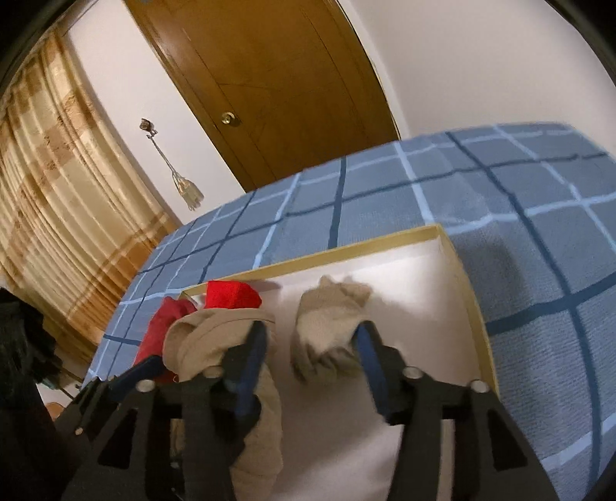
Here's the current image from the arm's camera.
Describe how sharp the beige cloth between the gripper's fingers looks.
Slightly blurry
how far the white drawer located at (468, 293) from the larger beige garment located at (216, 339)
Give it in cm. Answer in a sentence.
Measured in 3D, the distance from the white drawer located at (468, 293) to the larger beige garment located at (216, 339) is 14.7 cm.
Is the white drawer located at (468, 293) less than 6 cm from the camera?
No
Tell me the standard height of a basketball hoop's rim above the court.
A standard basketball rim is 10 feet (about 3.05 meters) above the court.
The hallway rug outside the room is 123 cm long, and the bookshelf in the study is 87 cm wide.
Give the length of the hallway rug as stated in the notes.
123 cm
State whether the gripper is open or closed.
Open
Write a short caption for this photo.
Robot gripper reaching for folded clothes
